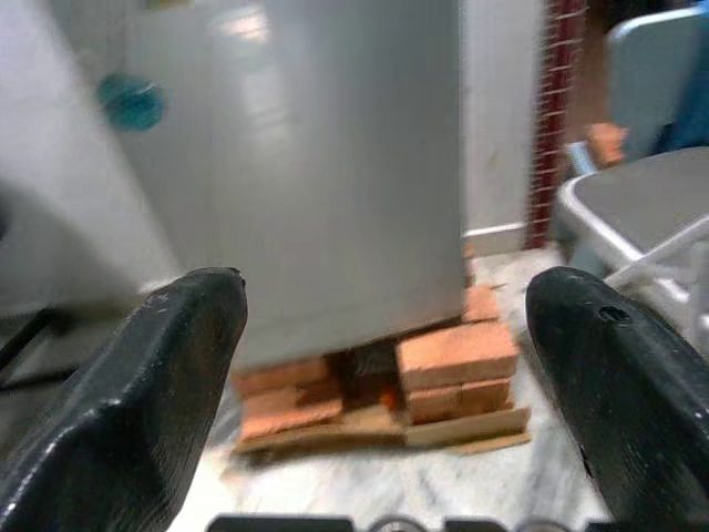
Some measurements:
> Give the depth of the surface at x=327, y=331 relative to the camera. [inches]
33.4 in.
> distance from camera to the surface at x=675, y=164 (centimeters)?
79.4 cm.
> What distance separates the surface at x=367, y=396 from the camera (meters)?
0.954 m.
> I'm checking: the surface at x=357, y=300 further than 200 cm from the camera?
No.
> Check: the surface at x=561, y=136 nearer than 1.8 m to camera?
Yes.
